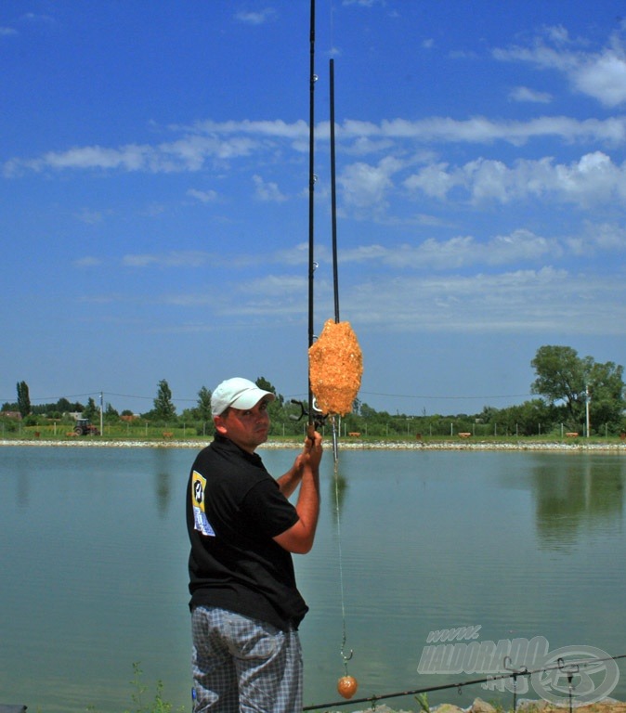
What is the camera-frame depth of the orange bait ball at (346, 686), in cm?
369.7
